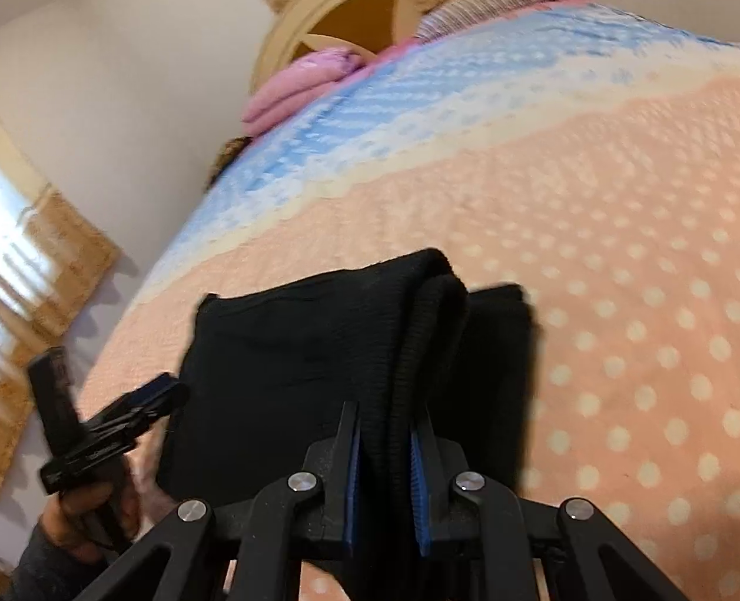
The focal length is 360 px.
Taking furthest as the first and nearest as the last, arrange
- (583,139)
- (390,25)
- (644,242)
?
(390,25)
(583,139)
(644,242)

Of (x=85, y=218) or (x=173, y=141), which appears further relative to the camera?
(x=173, y=141)

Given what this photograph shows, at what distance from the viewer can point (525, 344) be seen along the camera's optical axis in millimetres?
148

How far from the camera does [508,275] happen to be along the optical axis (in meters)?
0.189

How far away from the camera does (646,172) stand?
0.174m

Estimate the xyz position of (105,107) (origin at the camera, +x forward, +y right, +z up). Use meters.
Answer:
(1.566, -1.638, 1.209)

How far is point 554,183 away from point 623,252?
0.292 feet

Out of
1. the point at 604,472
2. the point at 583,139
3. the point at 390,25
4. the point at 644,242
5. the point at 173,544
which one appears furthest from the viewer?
the point at 390,25

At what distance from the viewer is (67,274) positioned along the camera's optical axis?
1.361 meters

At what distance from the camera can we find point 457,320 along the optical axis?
0.125 metres

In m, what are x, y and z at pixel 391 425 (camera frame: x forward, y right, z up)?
(0.101, 0.006, -0.036)

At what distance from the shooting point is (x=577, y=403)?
0.126 meters

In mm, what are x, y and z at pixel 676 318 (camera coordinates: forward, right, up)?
(115, 130, -6)

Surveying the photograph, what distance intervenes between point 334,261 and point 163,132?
7.766 feet

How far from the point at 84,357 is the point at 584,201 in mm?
2005

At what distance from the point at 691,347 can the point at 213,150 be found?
260.4cm

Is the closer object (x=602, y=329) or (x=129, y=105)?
(x=602, y=329)

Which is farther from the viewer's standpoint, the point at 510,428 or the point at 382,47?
the point at 382,47

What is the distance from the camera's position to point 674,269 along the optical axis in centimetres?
12.7

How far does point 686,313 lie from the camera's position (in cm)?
11.2

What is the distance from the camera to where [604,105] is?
0.839 ft

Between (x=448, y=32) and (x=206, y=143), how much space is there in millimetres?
1761

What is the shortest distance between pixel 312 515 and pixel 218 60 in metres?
2.395
